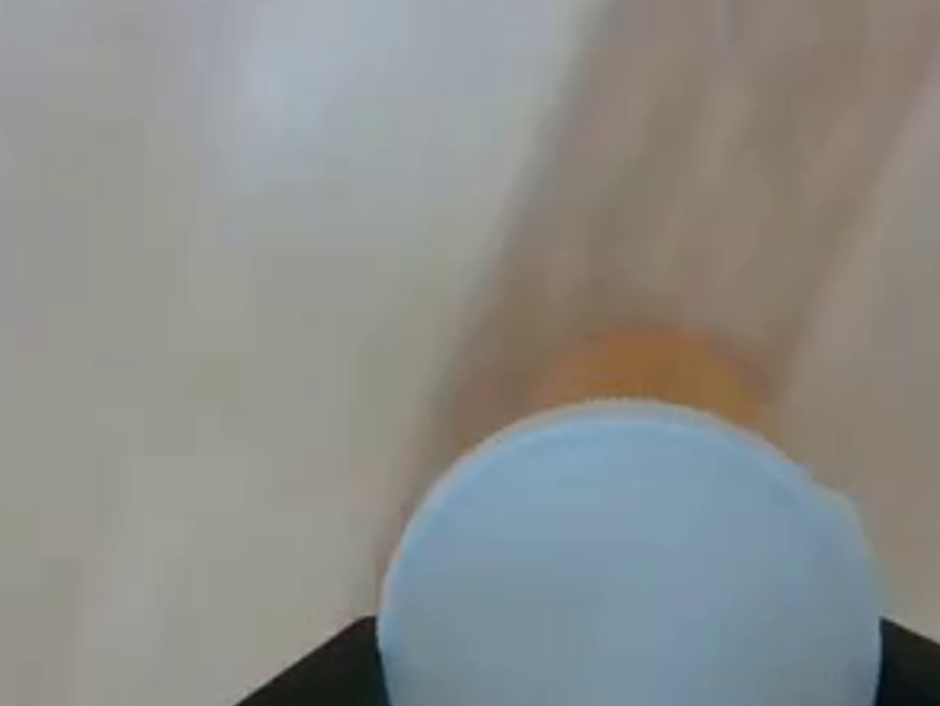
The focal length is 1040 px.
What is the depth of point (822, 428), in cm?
15.2
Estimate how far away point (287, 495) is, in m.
0.164
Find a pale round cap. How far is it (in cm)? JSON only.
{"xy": [627, 630], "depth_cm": 8.4}
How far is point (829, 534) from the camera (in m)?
0.082
